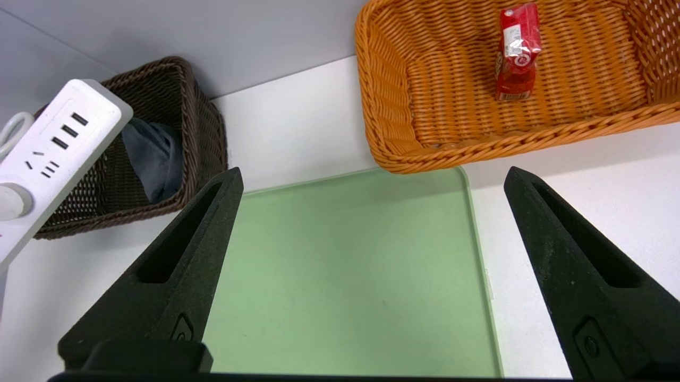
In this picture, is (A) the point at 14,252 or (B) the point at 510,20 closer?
(B) the point at 510,20

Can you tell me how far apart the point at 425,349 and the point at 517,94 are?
0.917 ft

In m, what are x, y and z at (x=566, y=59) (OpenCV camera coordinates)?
(0.234, -0.140, 0.357)

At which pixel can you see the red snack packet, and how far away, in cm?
(516, 50), 28.7 cm

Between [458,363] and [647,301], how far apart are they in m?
0.320

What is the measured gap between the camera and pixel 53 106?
292 mm

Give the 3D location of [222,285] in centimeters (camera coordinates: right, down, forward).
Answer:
(-16.0, 12.3, 45.7)

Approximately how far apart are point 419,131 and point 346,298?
0.210 m

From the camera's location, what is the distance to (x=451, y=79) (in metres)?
0.398

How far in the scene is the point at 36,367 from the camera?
0.552m

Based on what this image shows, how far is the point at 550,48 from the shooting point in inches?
14.37

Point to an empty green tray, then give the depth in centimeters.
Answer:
[345, 265], 40.5 centimeters

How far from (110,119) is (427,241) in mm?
332

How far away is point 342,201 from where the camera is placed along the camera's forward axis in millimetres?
423

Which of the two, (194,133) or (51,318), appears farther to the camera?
(51,318)

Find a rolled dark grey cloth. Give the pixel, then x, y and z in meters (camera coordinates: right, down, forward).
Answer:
(154,159), at (-0.256, -0.045, 0.465)

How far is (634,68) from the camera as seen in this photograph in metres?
0.336

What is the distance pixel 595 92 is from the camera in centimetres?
34.4

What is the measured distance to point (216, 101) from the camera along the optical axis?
533 millimetres

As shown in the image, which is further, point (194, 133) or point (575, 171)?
point (194, 133)
